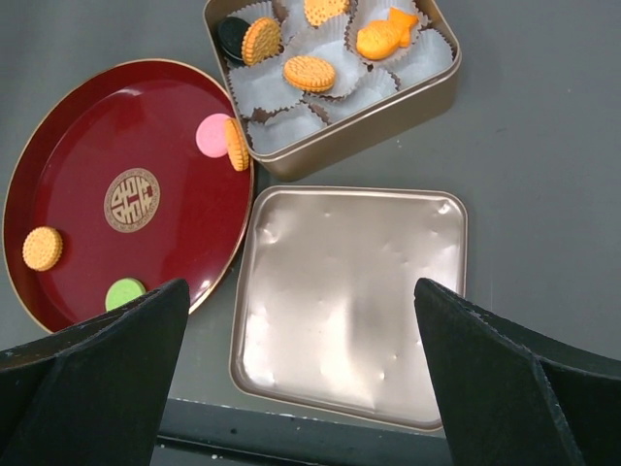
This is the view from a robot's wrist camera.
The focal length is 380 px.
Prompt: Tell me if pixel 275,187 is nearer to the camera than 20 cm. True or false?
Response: false

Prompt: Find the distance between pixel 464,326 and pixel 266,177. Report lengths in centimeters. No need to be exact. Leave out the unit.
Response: 29

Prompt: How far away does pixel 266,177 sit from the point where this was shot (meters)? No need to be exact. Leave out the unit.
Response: 0.37

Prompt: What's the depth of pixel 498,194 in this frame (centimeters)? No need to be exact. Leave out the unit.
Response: 30

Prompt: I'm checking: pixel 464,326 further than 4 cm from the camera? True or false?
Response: true

